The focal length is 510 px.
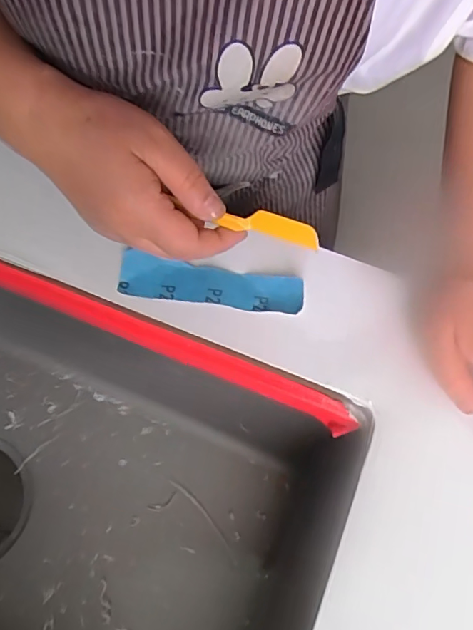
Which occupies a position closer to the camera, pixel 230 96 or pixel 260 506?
pixel 230 96

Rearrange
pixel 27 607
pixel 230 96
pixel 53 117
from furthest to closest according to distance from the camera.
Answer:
1. pixel 27 607
2. pixel 230 96
3. pixel 53 117

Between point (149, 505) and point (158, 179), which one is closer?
point (158, 179)

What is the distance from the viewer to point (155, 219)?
292 millimetres

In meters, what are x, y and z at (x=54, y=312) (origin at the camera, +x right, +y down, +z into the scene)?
(-0.209, -0.003, 0.580)

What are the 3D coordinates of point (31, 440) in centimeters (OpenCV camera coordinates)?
(-21.7, 13.2, 53.3)

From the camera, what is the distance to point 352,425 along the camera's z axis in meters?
0.367

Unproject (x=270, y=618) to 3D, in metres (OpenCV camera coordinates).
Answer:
(0.031, 0.273, 0.454)

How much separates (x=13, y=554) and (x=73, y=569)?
0.065m

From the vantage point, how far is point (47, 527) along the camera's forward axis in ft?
1.649

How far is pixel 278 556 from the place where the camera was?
1.585ft

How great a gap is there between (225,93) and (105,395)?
35.4cm

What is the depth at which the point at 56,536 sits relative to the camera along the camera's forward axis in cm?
49.9

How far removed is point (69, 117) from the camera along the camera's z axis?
11.02 inches

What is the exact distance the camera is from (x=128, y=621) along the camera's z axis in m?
0.470

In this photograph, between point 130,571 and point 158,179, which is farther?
point 130,571

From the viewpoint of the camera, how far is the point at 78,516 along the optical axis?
0.506 metres

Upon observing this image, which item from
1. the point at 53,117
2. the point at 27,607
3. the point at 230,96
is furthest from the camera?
the point at 27,607

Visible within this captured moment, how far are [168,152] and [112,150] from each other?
0.032 metres

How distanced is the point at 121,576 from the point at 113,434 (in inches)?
5.40

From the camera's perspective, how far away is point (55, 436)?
0.533m

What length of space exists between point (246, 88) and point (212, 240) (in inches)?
3.87

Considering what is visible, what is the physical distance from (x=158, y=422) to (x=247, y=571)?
0.171m
